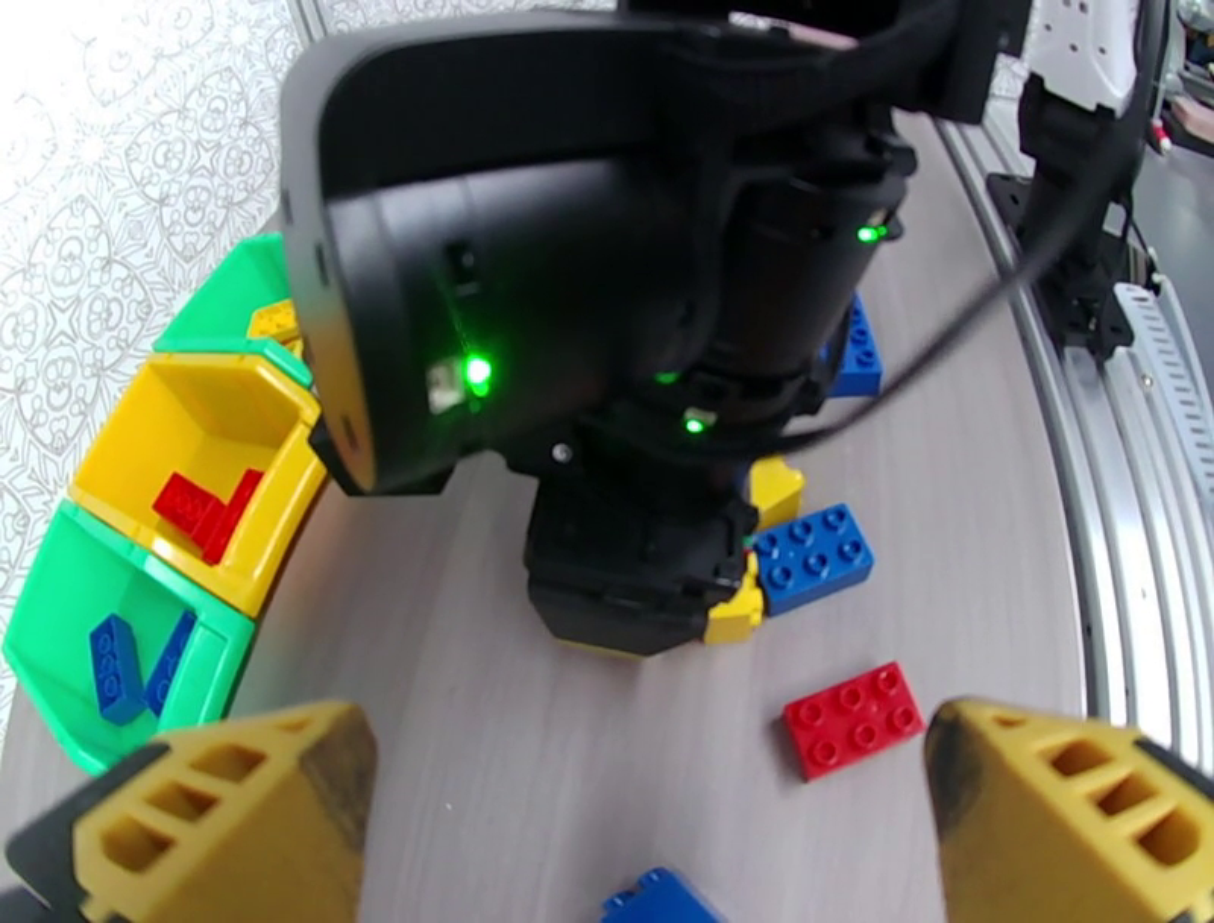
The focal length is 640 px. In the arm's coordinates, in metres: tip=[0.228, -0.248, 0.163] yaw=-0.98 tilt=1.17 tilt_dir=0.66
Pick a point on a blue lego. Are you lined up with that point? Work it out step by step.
Blue lego: at (659, 899)
Going straight down, the gripper lands at: (705, 818)
Offset right in the image: about -0.015 m
Offset up in the image: about -0.032 m
Image right, in the arm's axes = (cos(yaw), sin(yaw)) = (cos(-0.98), sin(-0.98)) = (0.557, -0.830)
Image up, in the arm's axes = (-sin(yaw), cos(yaw)) = (0.830, 0.557)
Move = offset right * image right + offset up * image up = -0.015 * (0.557, -0.830) + (-0.032) * (0.830, 0.557) = (-0.035, -0.005) m
Goal = tip + move = (0.228, -0.248) + (-0.035, -0.005) = (0.193, -0.253) m
Length of the move = sqrt((-0.035)^2 + (-0.005)^2) = 0.035 m
Lined up (within 0.02 m)? 0.035 >= 0.02, so no
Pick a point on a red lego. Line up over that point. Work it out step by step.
Red lego: at (862, 715)
Going straight down, the gripper lands at: (705, 818)
Offset right in the image: about 0.061 m
Offset up in the image: about 0.032 m
Image right, in the arm's axes = (cos(yaw), sin(yaw)) = (cos(-0.98), sin(-0.98)) = (0.557, -0.830)
Image up, in the arm's axes = (-sin(yaw), cos(yaw)) = (0.830, 0.557)
Move = offset right * image right + offset up * image up = 0.061 * (0.557, -0.830) + 0.032 * (0.830, 0.557) = (0.061, -0.033) m
Goal = tip + move = (0.228, -0.248) + (0.061, -0.033) = (0.289, -0.281) m
Length of the move = sqrt(0.061^2 + (-0.033)^2) = 0.069 m
Lined up before the move (within 0.02 m)? 0.069 >= 0.02, so no
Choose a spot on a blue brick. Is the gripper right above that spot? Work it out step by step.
Blue brick: at (815, 556)
Going straight down, the gripper lands at: (705, 818)
Offset right in the image: about 0.052 m
Offset up in the image: about 0.101 m
Image right, in the arm's axes = (cos(yaw), sin(yaw)) = (cos(-0.98), sin(-0.98)) = (0.557, -0.830)
Image up, in the arm's axes = (-sin(yaw), cos(yaw)) = (0.830, 0.557)
Move = offset right * image right + offset up * image up = 0.052 * (0.557, -0.830) + 0.101 * (0.830, 0.557) = (0.113, 0.013) m
Goal = tip + move = (0.228, -0.248) + (0.113, 0.013) = (0.341, -0.235) m
Length of the move = sqrt(0.113^2 + 0.013^2) = 0.114 m
Lined up (within 0.02 m)? 0.114 >= 0.02, so no
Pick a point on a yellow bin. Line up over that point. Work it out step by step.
Yellow bin: at (204, 418)
Going straight down, the gripper lands at: (705, 818)
Offset right in the image: about -0.328 m
Offset up in the image: about 0.225 m
Image right, in the arm's axes = (cos(yaw), sin(yaw)) = (cos(-0.98), sin(-0.98)) = (0.557, -0.830)
Image up, in the arm's axes = (-sin(yaw), cos(yaw)) = (0.830, 0.557)
Move = offset right * image right + offset up * image up = -0.328 * (0.557, -0.830) + 0.225 * (0.830, 0.557) = (0.004, 0.398) m
Goal = tip + move = (0.228, -0.248) + (0.004, 0.398) = (0.232, 0.150) m
Length of the move = sqrt(0.004^2 + 0.398^2) = 0.398 m
Lined up before the move (within 0.02 m)? 0.398 >= 0.02, so no
